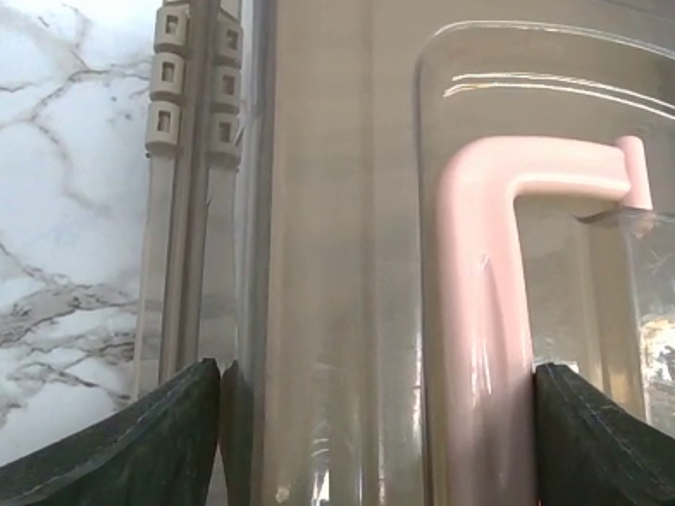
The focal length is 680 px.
Taking depth into account, pixel (130, 229) and pixel (322, 291) are 9 in apart.
Of pixel (484, 505) and pixel (130, 229), the lower depth value goes to pixel (484, 505).
Between pixel (364, 444) and pixel (648, 372), the nearer to the camera turns out to be pixel (364, 444).
For pixel (322, 291) versus pixel (23, 271), closer to the camera is pixel (322, 291).
Relative to the camera, pixel (672, 415) sits at a depth of 6 in.
